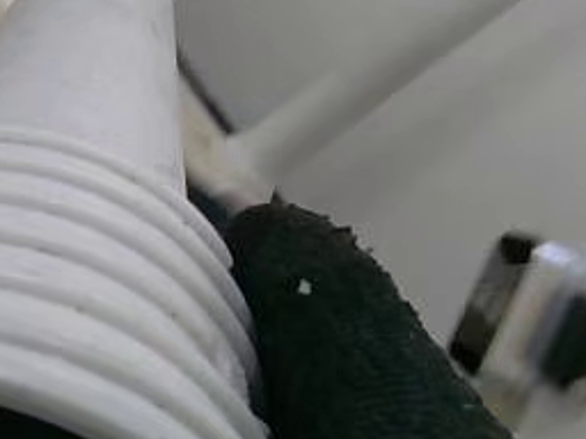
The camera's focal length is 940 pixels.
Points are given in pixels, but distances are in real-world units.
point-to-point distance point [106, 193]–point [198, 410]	19 millimetres
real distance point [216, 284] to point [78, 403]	21 millimetres
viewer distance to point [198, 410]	58 millimetres
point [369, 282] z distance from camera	76 millimetres
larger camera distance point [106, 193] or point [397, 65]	Point [397, 65]
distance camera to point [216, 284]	72 millimetres
